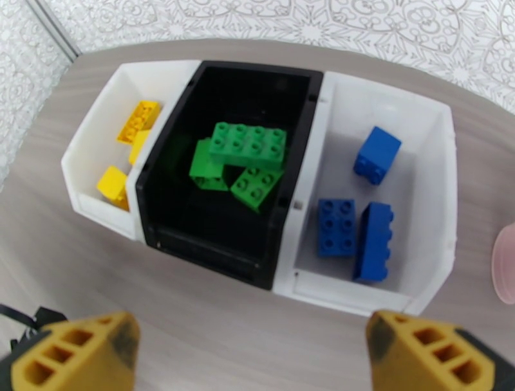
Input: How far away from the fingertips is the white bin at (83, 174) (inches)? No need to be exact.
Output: It's 11 inches.
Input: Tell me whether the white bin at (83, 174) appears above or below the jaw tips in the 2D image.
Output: In the 2D image, the white bin at (83, 174) is above the jaw tips.
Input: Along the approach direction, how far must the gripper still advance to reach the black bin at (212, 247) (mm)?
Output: 105 millimetres in the pointing direction.
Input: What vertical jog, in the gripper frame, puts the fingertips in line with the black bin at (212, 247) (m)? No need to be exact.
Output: You'd move 0.04 metres down.
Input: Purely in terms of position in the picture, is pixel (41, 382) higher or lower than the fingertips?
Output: In the picture, pixel (41, 382) appears lower than the fingertips.
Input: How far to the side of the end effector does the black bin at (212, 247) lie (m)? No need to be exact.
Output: It comes to 0.03 metres left.
